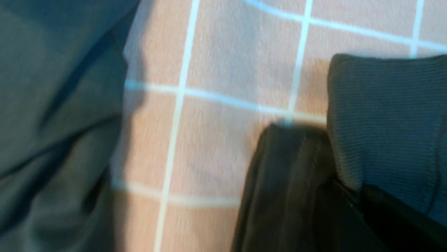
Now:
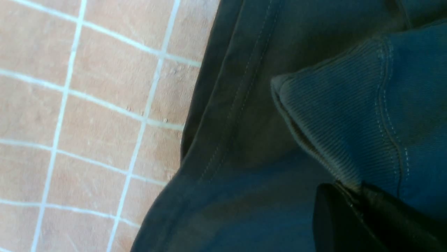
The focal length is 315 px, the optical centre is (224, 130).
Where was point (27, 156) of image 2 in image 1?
out of view
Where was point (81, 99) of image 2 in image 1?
out of view
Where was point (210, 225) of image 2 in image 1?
out of view
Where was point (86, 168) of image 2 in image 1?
out of view
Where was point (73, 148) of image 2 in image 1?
out of view
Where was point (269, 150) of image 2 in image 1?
out of view
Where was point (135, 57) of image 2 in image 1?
out of view
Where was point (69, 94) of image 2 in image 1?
out of view
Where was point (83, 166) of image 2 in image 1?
out of view
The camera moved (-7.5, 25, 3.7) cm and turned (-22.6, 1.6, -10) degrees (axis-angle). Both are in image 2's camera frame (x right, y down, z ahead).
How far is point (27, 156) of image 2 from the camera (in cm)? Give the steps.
Same point in image 1: out of view, so can't triangulate
Depth ~ 19.6 cm
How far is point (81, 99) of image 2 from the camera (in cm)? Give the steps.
Same point in image 1: out of view, so can't triangulate
Depth ~ 18.5 cm
